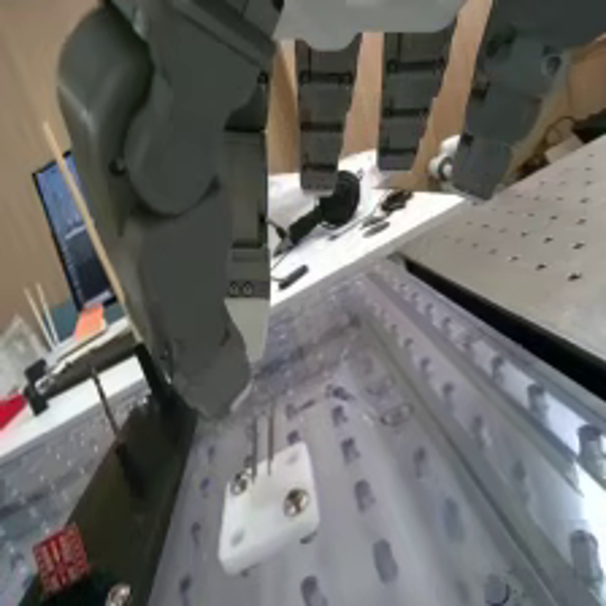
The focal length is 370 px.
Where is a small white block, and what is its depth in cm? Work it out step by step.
Pixel: (258, 526)
Opposite edges: (220, 533), (316, 482)
Apparent span = √((316 − 220)² + (533 − 482)²) = 109 px
Real span ≈ 4.1 cm
Depth = focal length × real span / apparent span = 370 × 4.1 / 109 = 13.9 cm
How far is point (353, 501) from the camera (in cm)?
14.2
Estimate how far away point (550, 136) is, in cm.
274.7
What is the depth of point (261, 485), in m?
0.160
